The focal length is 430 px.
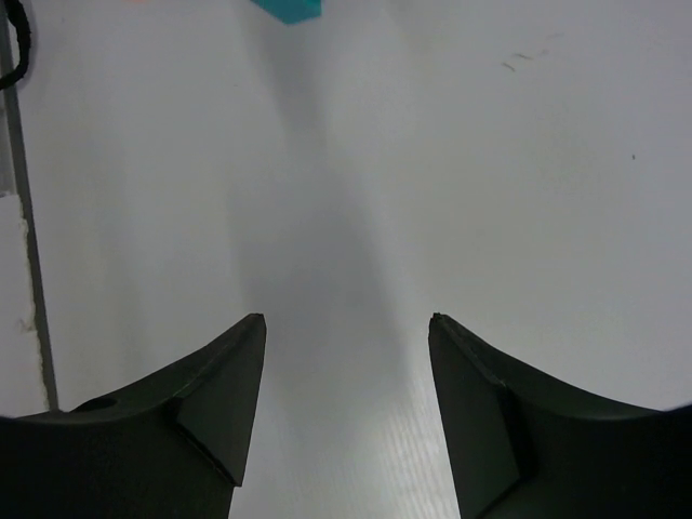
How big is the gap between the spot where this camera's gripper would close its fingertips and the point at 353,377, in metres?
0.215

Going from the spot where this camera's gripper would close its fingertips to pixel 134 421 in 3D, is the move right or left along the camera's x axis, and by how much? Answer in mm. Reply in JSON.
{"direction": "left", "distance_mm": 30}

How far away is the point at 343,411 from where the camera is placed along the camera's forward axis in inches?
13.67

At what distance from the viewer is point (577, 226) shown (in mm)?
370

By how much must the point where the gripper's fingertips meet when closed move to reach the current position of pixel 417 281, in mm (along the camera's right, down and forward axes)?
(58, -7, 216)

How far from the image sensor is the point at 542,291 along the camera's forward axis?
0.360 m

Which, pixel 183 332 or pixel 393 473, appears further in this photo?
pixel 183 332

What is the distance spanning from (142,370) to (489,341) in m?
0.293

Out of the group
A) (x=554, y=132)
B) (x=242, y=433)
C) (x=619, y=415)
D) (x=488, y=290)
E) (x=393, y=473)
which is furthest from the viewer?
(x=554, y=132)

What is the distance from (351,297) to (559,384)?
0.921ft

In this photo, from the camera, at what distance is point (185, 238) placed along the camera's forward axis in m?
0.377

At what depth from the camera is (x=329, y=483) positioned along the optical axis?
0.337 meters

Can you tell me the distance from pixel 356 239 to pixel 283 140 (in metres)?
0.116

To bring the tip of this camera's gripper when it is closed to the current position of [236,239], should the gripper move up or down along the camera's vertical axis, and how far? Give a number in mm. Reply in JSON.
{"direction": "up", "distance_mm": 44}

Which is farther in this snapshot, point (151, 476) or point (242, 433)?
point (242, 433)

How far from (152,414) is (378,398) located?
29.7 centimetres

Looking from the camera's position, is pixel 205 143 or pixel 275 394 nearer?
pixel 275 394

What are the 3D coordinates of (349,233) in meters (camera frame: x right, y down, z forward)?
(-0.004, -0.028, 0.374)

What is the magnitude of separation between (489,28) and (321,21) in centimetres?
16.3

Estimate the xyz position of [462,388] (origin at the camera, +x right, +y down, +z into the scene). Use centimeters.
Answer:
(2.7, 3.1, 10.7)

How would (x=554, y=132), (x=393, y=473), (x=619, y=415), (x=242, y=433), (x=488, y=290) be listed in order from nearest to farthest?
(x=619, y=415)
(x=242, y=433)
(x=393, y=473)
(x=488, y=290)
(x=554, y=132)

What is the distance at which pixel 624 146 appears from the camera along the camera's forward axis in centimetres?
38.2

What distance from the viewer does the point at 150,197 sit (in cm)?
38.6

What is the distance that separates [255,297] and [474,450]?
0.290 meters

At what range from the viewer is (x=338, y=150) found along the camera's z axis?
38.9 centimetres

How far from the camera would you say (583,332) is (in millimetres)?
353

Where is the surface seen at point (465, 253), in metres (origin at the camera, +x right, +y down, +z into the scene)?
(0.096, -0.010, 0.368)
